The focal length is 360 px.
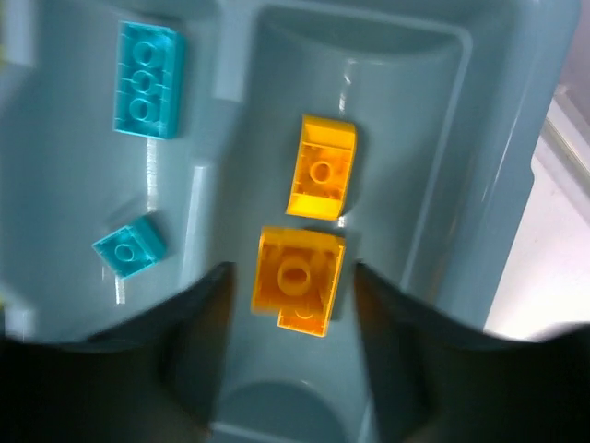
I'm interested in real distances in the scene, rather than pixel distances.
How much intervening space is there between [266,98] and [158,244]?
0.401 ft

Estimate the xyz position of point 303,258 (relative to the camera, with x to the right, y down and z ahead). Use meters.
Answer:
(0.007, 0.023, 0.216)

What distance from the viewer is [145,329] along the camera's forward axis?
81 millimetres

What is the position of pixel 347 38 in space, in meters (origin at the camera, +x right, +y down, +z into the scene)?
(0.030, -0.099, 0.197)

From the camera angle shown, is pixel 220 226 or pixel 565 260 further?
pixel 565 260

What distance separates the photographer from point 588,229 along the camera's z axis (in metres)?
0.23

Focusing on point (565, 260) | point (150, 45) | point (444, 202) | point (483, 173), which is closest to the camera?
point (483, 173)

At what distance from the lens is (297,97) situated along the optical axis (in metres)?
0.22

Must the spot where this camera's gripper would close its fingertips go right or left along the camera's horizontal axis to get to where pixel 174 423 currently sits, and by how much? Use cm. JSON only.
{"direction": "left", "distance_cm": 2.6}

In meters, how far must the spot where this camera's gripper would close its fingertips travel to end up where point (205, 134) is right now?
0.08

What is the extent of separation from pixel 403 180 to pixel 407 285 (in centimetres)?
6.8

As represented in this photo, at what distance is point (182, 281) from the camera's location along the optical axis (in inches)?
7.32

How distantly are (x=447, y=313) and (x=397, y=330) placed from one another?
8.8cm

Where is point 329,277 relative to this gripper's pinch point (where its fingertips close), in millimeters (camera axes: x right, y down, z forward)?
(23, 14, 70)

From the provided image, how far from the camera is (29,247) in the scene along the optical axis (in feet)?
0.71

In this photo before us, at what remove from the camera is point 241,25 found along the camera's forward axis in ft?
0.57

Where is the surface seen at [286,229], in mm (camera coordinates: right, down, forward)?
(-3, 6, 224)

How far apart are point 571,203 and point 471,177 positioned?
0.399ft

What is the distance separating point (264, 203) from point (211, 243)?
63 millimetres

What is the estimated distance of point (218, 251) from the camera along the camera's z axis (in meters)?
0.20

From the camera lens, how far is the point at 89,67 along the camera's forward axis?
0.22 metres

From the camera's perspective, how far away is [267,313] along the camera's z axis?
0.854 feet

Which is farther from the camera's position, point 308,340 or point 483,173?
point 308,340

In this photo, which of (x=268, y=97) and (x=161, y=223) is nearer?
(x=268, y=97)

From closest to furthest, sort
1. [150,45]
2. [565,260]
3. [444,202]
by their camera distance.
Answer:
[444,202], [150,45], [565,260]

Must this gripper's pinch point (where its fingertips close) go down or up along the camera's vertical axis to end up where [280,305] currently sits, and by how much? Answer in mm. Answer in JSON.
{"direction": "down", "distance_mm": 30}

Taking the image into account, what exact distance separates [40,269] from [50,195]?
1.88 inches
